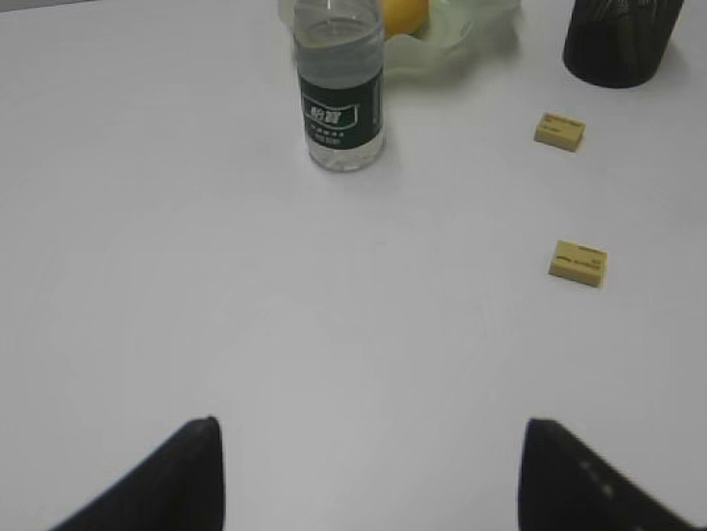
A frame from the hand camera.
The separation between the fingertips and the bottle located at (338, 33) measures thirty-four centimetres.
